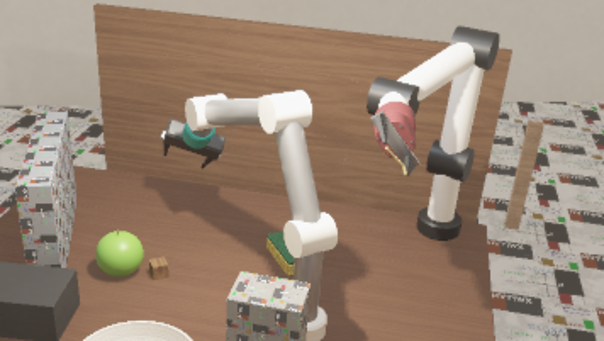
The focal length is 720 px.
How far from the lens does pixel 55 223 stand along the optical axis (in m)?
1.162

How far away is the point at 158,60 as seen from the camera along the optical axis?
1.760m

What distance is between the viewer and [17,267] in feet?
3.765

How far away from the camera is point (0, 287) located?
1.097m

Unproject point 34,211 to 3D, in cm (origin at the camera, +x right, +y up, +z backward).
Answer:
(-42.7, -6.5, -114.6)

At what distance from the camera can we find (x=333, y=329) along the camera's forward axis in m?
1.167

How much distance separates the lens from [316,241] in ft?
3.446

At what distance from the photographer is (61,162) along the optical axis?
1.281 m

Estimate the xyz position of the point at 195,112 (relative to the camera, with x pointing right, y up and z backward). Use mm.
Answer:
(-178, 96, -1214)

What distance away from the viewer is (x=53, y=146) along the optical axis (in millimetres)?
1256

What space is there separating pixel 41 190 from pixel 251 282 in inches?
15.69

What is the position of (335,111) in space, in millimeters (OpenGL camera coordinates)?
(78, 141, -1734)

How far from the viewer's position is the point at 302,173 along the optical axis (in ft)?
3.466
